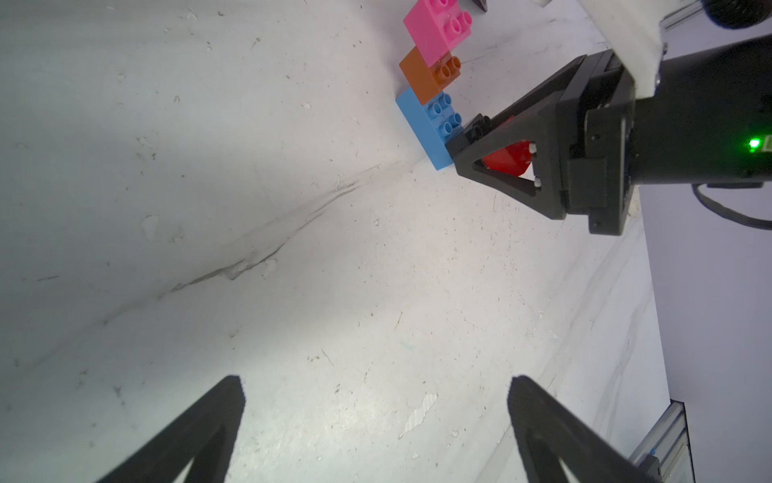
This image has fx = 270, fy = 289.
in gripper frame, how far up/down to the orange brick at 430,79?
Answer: 3.7 in up
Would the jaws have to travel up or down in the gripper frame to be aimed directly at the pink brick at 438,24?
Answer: up
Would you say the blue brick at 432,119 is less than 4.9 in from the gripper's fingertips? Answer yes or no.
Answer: no
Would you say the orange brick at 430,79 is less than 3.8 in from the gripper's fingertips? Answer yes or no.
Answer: no
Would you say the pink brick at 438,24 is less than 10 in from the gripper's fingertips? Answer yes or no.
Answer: yes
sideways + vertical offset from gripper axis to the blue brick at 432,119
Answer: 1.6 in right, then 2.7 in up
